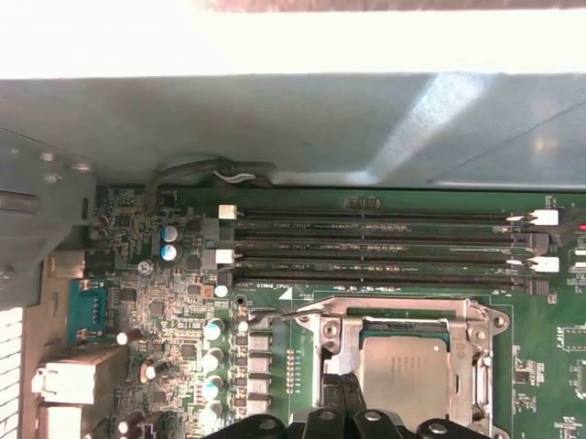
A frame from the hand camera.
Q: the cpu cover located at (404, 326) or pixel (53, 144) nearer to camera
Reply in plain English.
A: The nearer one is pixel (53, 144).
Q: Which is nearer to us in this shot, pixel (234, 125) or pixel (481, 383)? Reply in plain English.
A: Pixel (234, 125), it seems.
Q: At what distance from the camera does pixel (27, 338) appear? Reply in plain English.
A: Approximately 0.153 m.
Q: Depth reading at pixel (476, 365)? Reply in plain English.
A: Close to 0.166 m.
Q: Determine whether pixel (445, 162) or pixel (376, 232) is closer to the camera. Reply in plain English.
A: Pixel (445, 162) is the nearer one.
